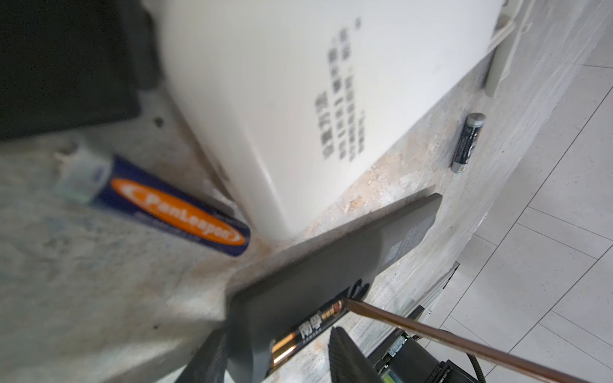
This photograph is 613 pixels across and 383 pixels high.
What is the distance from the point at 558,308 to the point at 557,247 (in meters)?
0.119

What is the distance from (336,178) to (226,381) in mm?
111

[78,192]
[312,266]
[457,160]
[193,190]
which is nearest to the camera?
[78,192]

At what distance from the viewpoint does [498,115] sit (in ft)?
0.759

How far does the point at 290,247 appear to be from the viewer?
0.098m

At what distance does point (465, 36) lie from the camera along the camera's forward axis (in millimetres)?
79

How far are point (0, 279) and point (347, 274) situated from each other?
4.32 inches

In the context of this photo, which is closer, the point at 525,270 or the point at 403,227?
the point at 403,227

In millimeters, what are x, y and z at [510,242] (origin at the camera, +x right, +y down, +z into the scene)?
(446, 106, 590)

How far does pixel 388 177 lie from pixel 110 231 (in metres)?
0.121

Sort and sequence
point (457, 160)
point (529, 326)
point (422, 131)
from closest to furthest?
1. point (422, 131)
2. point (457, 160)
3. point (529, 326)

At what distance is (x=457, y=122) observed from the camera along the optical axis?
168 millimetres

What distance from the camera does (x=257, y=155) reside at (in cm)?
4.5

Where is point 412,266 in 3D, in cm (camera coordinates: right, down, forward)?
(11.7, 8.0, 28.6)

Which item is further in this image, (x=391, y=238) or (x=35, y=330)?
(x=391, y=238)

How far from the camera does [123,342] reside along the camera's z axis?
61mm

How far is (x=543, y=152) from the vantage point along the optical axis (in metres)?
0.536

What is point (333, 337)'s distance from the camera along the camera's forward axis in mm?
94

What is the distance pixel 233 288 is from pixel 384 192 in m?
0.092

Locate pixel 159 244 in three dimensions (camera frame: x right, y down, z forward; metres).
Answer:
(-0.037, 0.012, 0.057)

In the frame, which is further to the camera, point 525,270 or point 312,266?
point 525,270

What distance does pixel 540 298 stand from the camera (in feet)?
1.869

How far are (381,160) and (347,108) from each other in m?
0.069
